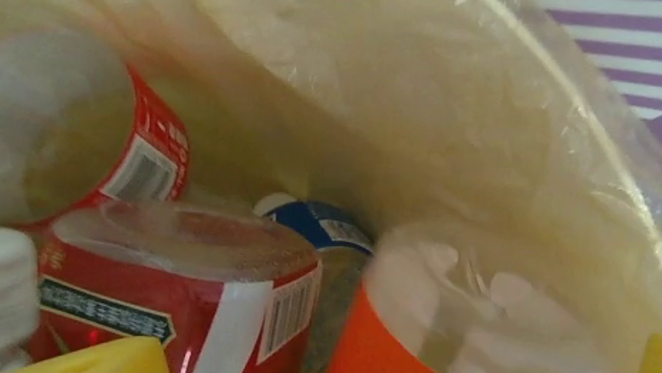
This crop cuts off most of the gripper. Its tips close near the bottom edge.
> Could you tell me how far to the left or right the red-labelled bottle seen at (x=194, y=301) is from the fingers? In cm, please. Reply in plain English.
Looks like 4.7 cm left.
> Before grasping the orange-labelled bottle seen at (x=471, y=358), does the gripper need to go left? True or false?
false
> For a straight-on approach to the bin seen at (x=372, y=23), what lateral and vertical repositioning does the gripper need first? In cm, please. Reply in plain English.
Slide 0.7 cm left and 4.0 cm up.
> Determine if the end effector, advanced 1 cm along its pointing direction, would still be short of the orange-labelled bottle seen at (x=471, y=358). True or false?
true
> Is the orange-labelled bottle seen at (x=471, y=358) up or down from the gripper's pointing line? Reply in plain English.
Move the gripper down.
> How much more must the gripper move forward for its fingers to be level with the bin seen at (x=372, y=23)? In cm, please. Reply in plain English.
7.2 cm from the fingertips.
